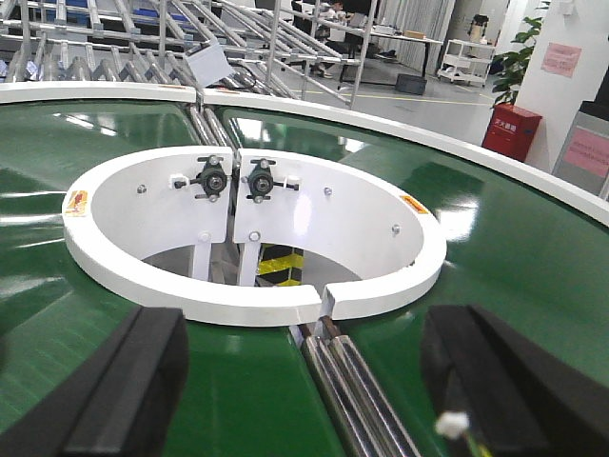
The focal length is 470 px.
Q1. How far apart are the surface at (169, 192) and the surface at (29, 89) in real space, point to point?
A1. approx. 57.7 cm

Q2. What's the camera's distance to the surface at (174, 160)?
A2. approx. 100.2 cm

Q3. need distance the surface at (364, 213) to the surface at (358, 228)
A3. approx. 3.9 cm

Q4. Would you say the surface at (358, 228) or the surface at (29, 89) is farther from the camera?
A4. the surface at (29, 89)

Q5. I'm wondering how far the surface at (153, 330) is from the surface at (521, 258).
A5. approx. 92.3 cm

